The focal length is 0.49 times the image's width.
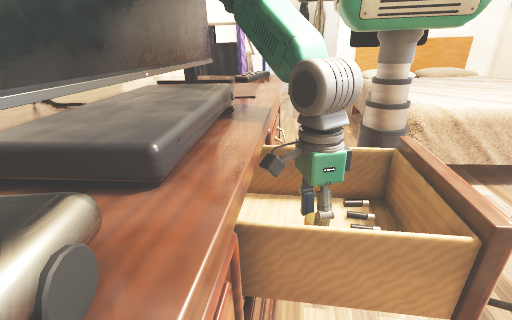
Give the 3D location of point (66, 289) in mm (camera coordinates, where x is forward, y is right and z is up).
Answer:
(95, -70, -48)

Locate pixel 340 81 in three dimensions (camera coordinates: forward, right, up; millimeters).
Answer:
(312, 103, 95)

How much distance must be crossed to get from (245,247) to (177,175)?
150mm

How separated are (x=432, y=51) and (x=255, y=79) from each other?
3319mm

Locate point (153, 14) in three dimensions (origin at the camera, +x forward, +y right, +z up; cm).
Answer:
(51.1, -20.4, 28.9)

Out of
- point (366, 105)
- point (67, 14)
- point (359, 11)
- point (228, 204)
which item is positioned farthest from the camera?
point (366, 105)

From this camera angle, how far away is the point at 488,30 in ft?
9.719

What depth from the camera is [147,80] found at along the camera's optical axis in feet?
2.833

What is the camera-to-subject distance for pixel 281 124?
124.69 inches

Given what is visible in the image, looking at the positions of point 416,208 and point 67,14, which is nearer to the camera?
point 67,14

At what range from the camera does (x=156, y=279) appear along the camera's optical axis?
0.121 m

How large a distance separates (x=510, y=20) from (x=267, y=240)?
410.7cm

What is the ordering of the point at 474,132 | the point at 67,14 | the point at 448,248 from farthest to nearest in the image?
the point at 474,132 > the point at 67,14 > the point at 448,248

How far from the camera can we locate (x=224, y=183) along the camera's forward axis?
0.667ft

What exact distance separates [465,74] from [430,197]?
128.54 inches

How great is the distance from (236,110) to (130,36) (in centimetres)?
22.6

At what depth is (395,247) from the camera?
28.7 centimetres

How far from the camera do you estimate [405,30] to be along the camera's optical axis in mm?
751

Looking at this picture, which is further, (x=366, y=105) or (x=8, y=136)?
(x=366, y=105)

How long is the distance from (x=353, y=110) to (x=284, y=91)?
2.040m

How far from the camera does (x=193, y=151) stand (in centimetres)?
26.7

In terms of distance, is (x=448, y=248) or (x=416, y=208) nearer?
(x=448, y=248)

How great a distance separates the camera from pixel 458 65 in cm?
310.6
